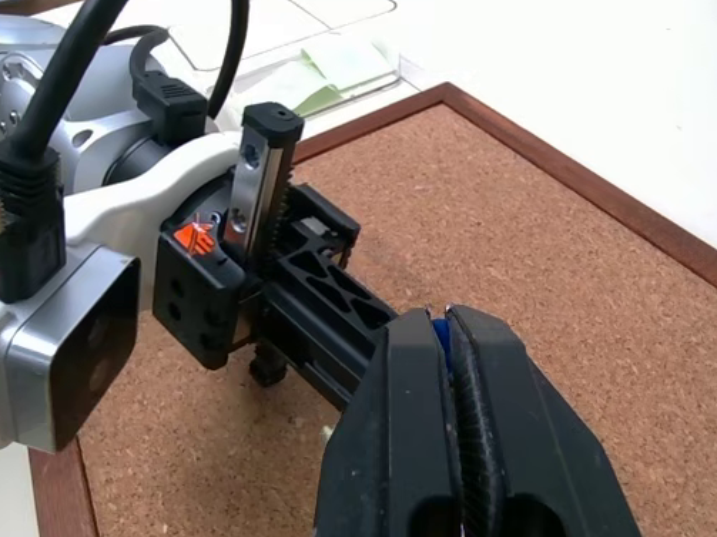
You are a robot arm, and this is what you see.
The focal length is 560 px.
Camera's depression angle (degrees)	45°
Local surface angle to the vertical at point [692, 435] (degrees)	89°
